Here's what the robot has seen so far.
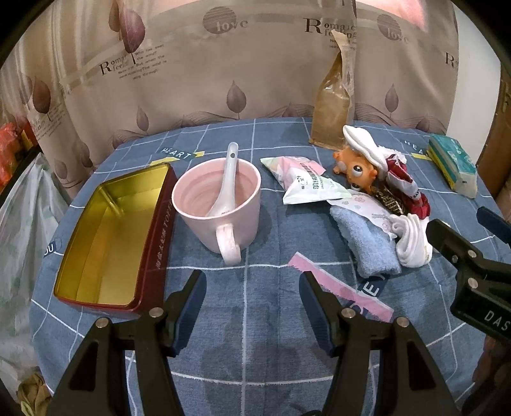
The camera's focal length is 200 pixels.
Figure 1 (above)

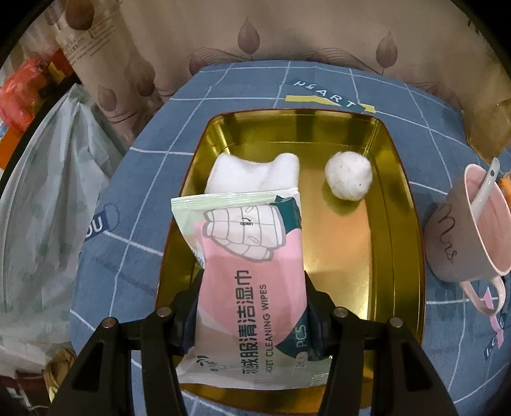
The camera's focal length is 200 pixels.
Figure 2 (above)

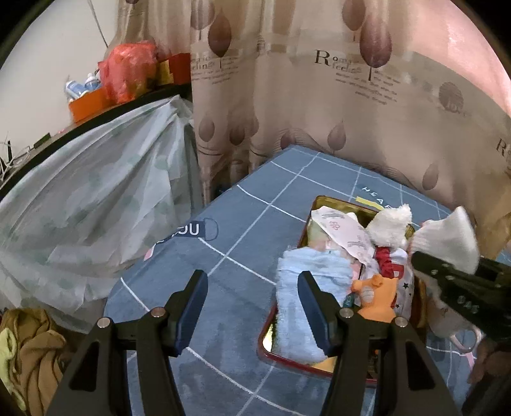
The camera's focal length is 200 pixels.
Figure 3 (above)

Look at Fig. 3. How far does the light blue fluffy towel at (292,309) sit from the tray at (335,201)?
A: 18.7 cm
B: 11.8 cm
A

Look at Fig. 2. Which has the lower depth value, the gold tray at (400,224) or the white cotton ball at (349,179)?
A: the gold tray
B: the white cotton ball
A

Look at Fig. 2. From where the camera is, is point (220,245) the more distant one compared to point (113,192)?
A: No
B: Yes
A

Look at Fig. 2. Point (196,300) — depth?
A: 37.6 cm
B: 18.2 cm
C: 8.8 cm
C

